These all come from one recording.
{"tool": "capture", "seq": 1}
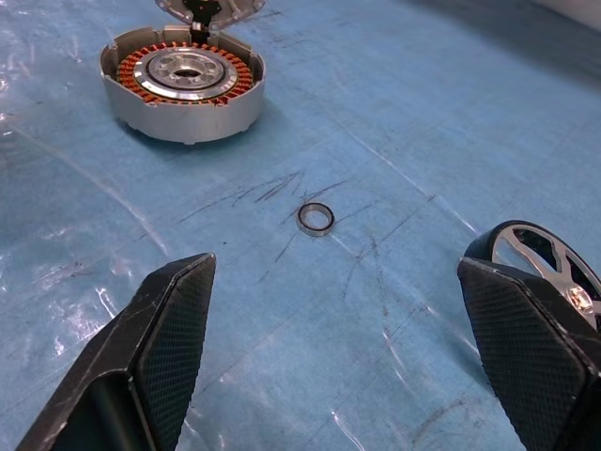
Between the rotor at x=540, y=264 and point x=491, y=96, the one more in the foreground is the rotor at x=540, y=264.
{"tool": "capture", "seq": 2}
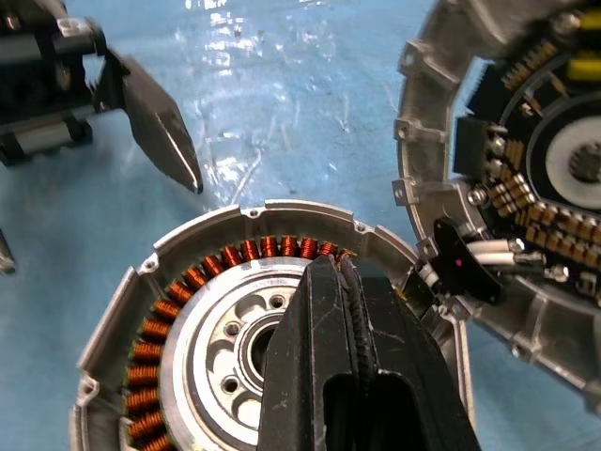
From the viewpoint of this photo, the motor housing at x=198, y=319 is 10 centimetres away.
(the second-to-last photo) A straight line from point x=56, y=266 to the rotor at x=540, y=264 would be 22 centimetres long.
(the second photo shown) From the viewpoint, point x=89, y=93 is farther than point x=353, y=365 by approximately 9 centimetres.
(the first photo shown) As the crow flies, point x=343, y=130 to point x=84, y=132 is 16 centimetres.
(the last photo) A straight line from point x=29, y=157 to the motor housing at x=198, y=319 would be 11 centimetres long.
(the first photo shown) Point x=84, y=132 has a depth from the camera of 21 centimetres.
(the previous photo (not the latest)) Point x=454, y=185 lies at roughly 24 centimetres from the camera.
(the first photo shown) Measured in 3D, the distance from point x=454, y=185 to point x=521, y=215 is 4 centimetres.
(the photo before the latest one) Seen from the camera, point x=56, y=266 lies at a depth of 16 centimetres.
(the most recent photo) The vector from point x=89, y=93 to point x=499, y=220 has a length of 16 centimetres.
